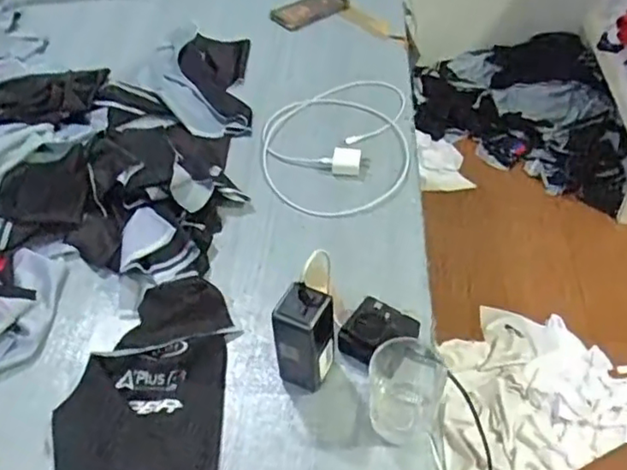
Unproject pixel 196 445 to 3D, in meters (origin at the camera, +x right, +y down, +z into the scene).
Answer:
(-0.129, 0.232, 0.693)

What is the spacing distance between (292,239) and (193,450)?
1.091 ft

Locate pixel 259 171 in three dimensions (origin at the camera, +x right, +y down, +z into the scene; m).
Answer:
(-0.085, -0.101, 0.999)

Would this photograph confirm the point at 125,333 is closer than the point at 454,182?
Yes

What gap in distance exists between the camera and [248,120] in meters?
1.07

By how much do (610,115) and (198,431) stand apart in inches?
73.22

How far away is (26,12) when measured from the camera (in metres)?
1.31

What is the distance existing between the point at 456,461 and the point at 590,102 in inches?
52.54

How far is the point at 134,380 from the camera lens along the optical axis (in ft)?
2.42

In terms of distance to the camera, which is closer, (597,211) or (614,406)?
(614,406)

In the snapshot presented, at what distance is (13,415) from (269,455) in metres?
0.29

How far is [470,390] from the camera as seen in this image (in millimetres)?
1447

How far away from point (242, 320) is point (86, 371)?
0.19 metres

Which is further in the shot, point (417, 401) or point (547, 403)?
point (547, 403)

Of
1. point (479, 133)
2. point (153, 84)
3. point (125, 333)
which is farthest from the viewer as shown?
point (479, 133)

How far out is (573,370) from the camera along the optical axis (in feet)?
4.90

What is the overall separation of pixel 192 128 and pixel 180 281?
0.35 metres

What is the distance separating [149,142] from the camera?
38.77 inches

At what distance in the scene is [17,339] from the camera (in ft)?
2.54

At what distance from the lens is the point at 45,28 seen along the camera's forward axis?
1333 mm

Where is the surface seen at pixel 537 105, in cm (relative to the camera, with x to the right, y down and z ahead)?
(75.9, -43.9, 208.9)

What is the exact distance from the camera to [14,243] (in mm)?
893

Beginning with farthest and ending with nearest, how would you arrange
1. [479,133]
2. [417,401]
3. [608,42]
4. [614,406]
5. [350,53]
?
[479,133], [608,42], [614,406], [350,53], [417,401]
